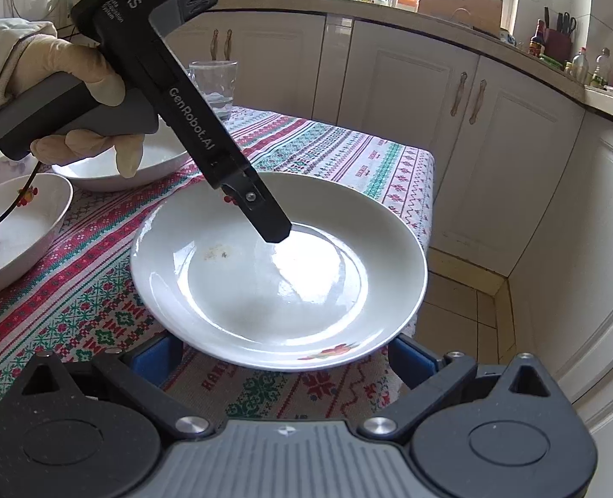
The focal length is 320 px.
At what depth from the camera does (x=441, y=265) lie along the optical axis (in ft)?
3.626

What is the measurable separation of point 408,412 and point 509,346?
3.297 feet

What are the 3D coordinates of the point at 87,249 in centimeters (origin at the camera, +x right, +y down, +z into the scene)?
(-16.9, -0.1, 20.6)

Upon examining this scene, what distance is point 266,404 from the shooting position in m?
0.139

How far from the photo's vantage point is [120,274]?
193 mm

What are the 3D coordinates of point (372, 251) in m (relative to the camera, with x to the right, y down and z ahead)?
(0.044, 0.002, 0.212)

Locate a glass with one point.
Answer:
(214, 90)

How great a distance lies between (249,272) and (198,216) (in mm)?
56

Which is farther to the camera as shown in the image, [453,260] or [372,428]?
[453,260]

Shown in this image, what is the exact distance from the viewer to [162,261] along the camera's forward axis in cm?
17.0

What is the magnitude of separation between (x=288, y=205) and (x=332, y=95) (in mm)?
832

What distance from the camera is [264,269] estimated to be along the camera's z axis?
0.203m

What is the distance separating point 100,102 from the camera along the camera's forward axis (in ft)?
0.450

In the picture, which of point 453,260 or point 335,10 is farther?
point 453,260

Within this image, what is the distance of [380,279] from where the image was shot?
0.187m

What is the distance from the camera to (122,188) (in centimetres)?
26.6

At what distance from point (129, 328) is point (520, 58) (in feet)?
3.309

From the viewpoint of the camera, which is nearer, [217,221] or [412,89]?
[217,221]
